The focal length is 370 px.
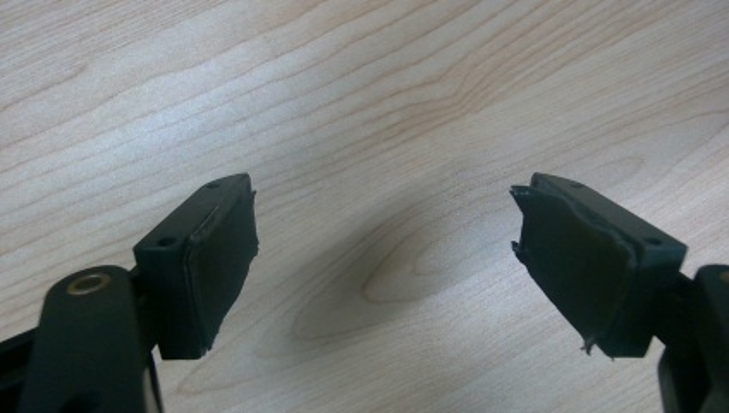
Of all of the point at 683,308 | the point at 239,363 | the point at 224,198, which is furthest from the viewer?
the point at 239,363

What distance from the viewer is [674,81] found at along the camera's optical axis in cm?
15.6

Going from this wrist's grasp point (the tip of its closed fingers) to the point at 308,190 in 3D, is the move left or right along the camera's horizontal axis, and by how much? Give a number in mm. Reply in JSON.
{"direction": "left", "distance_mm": 26}

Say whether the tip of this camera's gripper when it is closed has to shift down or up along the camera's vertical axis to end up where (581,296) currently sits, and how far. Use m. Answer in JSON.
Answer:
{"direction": "down", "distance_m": 0.025}

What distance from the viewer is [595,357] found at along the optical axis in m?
0.143

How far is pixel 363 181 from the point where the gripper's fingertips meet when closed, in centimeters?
3.9

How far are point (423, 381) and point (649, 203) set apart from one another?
0.115 meters

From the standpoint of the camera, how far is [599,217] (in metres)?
0.079

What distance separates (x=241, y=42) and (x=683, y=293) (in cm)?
15.9

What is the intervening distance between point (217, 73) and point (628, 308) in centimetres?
15.3

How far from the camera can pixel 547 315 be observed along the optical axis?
0.472 feet

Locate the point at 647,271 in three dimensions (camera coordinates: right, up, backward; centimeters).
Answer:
(5.2, -1.2, -6.8)

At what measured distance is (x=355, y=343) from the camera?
14.0 centimetres

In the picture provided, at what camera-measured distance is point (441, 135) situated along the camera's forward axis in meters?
0.149

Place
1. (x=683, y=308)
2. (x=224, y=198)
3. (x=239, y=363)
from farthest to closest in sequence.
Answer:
(x=239, y=363)
(x=224, y=198)
(x=683, y=308)

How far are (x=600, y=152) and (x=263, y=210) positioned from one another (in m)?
0.137

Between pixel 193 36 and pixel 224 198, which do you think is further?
pixel 193 36

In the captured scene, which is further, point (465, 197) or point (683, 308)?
point (465, 197)

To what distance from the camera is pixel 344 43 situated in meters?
0.152

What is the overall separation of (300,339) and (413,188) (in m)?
0.072

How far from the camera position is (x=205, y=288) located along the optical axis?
0.076 metres

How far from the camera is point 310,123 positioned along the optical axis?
148 mm

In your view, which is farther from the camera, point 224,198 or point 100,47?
point 100,47

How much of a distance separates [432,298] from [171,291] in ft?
0.318

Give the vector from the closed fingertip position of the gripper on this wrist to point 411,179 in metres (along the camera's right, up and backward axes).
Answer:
(0.014, 0.006, -0.039)

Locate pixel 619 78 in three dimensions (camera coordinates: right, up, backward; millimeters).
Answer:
(107, 54, -155)

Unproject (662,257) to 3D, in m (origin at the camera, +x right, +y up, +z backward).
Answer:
(0.054, -0.009, -0.067)
